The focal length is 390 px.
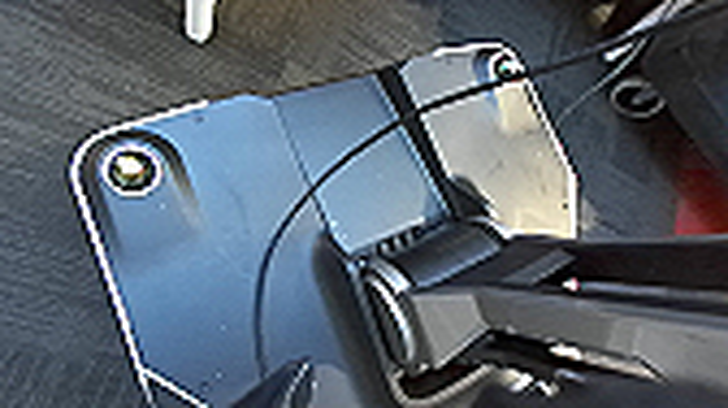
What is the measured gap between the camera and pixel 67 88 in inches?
23.87

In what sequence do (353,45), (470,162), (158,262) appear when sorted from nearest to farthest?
(158,262) < (470,162) < (353,45)

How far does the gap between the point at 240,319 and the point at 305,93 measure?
32.1 centimetres

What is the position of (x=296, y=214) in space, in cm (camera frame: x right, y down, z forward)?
(-7.4, 0.0, 46.1)

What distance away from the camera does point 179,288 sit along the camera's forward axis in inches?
15.88

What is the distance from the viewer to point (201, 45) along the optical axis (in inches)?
27.21

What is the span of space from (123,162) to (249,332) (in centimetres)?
22.0

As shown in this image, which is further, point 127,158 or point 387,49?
point 387,49

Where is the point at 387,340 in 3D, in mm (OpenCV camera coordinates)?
(32, 141, 433)

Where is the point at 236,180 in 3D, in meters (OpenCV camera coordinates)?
(-0.141, -0.040, 0.447)

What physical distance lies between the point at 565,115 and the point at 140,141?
1.01 metres

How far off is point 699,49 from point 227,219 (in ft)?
3.65

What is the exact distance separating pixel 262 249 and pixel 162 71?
0.43 metres

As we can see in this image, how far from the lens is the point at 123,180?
15.75 inches

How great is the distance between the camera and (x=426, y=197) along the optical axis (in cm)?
55.9

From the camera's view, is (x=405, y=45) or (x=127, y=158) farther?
(x=405, y=45)

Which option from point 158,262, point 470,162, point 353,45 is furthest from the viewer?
point 353,45

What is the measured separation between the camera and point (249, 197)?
1.467 feet

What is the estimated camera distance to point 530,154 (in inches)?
24.12

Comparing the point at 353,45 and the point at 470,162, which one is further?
the point at 353,45

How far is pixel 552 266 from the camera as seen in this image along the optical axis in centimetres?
35.5

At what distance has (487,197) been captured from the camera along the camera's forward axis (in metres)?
0.56

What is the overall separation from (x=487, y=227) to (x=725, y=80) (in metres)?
0.91
